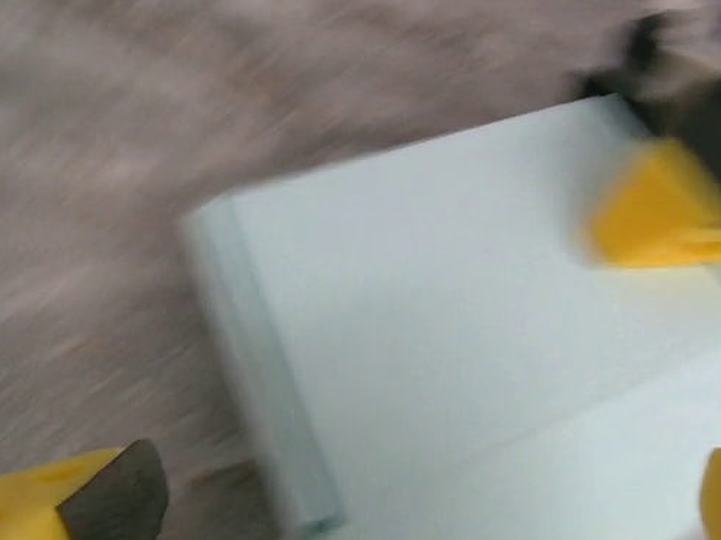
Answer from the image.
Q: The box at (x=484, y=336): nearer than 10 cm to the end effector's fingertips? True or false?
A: True
